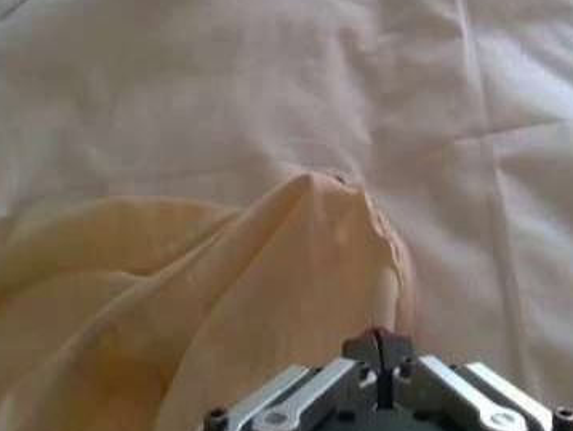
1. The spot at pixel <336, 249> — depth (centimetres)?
27.7 cm.
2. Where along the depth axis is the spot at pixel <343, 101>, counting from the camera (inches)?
16.2 in.
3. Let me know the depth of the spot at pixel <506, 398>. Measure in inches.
5.3 in.
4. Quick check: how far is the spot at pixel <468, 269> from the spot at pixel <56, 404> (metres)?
0.212 m.
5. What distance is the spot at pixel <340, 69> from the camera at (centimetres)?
44.7 cm.
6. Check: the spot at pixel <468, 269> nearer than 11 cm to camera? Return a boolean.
False
